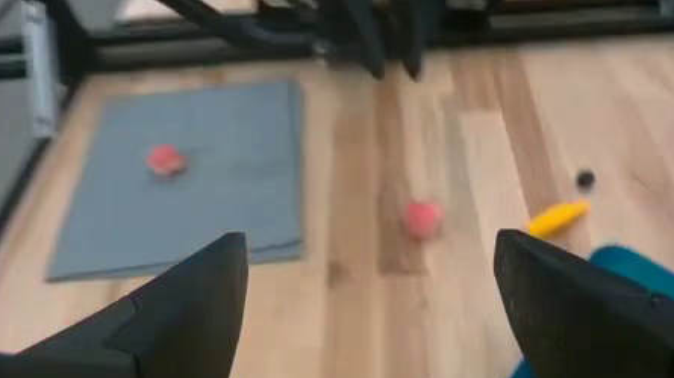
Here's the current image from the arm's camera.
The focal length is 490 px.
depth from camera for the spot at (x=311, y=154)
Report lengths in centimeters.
49.4 cm
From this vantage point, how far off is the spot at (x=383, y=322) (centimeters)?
38.4 cm
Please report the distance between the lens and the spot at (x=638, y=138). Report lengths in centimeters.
47.0 cm
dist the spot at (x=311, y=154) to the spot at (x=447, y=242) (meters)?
0.161 m
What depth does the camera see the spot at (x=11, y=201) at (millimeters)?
492 mm
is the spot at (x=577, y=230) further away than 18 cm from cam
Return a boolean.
True
